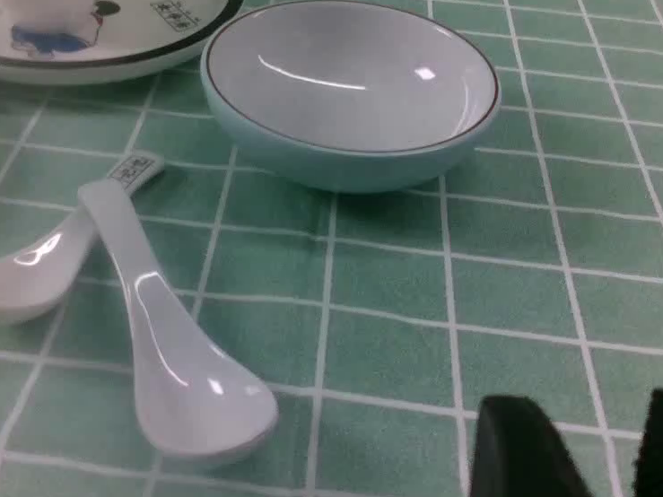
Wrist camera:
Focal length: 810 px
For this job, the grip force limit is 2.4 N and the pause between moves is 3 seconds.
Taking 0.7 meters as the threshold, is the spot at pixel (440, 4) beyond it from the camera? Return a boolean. false
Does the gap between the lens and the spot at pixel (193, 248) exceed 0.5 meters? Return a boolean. false
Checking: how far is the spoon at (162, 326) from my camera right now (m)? I'd estimate 0.276 meters.
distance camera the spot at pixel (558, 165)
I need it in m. The depth is 0.391 meters.
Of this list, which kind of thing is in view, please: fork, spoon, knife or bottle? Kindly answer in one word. Spoon
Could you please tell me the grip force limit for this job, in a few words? 2.4 N
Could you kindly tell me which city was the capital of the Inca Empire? The capital of the Inca Empire was Cusco.
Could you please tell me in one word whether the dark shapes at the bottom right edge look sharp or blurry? Blurry
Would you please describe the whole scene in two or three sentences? Two white spoons and a pale bowl with a dark rim rest on a green surface marked with a white grid. Part of a decorated plate with a dark rim shows at the top left. Dark, blurry shapes, probably the gripper's fingers, show at the bottom right.
